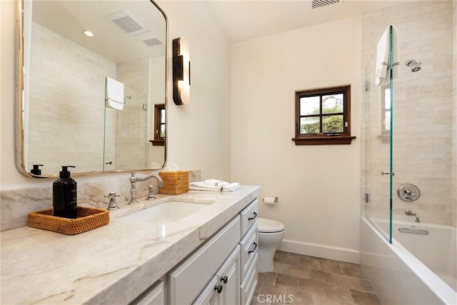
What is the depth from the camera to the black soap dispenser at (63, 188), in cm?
71.7
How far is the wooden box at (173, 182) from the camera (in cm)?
137.1
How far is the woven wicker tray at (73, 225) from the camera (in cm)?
67.7
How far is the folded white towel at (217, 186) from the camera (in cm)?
150.4
